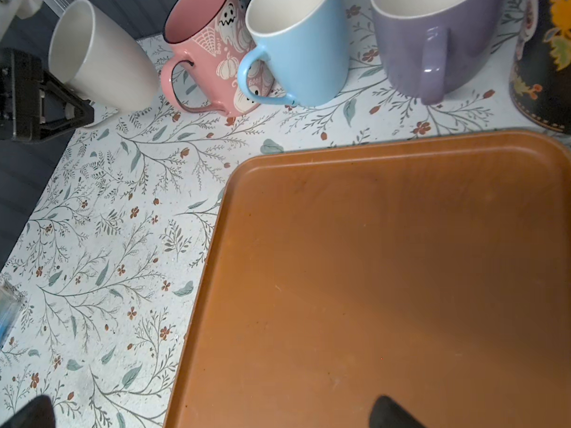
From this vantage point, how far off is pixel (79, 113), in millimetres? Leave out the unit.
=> 303
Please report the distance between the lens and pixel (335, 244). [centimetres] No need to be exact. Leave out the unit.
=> 29
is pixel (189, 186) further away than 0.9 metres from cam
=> no
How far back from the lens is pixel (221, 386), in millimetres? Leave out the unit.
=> 271
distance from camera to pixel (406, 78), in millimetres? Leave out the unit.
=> 314
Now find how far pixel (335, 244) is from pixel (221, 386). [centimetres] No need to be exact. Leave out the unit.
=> 16
